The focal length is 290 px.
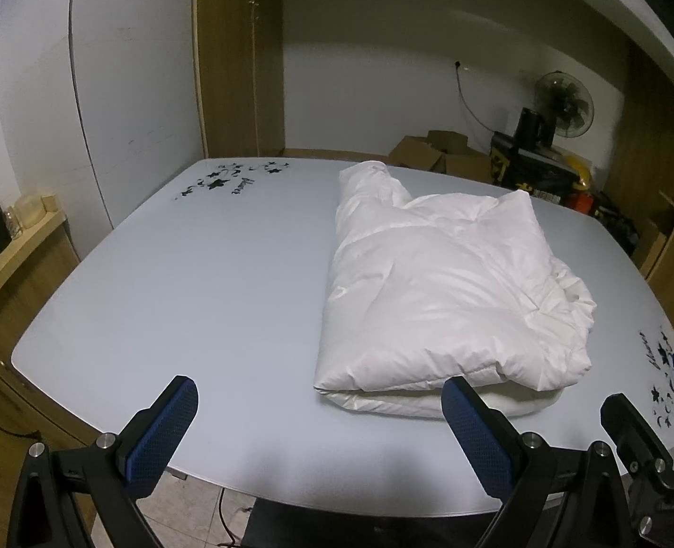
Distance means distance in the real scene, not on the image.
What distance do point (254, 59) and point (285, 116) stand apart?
27.59 inches

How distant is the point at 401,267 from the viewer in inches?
12.43

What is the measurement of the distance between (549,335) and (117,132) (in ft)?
2.950

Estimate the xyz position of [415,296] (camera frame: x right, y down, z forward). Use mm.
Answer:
(78, 22, 280)

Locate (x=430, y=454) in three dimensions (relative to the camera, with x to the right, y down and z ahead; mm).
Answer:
(79, 148, 197)

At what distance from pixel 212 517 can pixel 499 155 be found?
2273 millimetres

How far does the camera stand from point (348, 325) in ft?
0.819

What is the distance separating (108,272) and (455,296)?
47.8 cm

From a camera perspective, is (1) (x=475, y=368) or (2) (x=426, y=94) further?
(2) (x=426, y=94)

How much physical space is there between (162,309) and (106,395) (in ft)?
0.415

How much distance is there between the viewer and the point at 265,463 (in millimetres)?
185

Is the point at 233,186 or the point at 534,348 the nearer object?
the point at 534,348

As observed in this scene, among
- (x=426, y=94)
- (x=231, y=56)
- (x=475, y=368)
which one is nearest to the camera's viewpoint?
(x=475, y=368)

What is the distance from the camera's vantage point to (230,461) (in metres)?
0.181

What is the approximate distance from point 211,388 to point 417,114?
2043 mm

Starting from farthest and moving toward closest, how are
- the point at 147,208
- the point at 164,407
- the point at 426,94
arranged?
the point at 426,94 > the point at 147,208 > the point at 164,407

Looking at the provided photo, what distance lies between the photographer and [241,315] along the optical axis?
0.304 metres

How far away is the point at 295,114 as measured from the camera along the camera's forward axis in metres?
1.838

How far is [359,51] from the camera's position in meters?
1.512

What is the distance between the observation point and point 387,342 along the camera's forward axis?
0.233 meters

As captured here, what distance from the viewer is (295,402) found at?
9.11 inches

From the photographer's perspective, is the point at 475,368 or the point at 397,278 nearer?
the point at 475,368

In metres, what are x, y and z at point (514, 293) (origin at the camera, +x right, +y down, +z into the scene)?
(0.206, 0.019, 0.289)
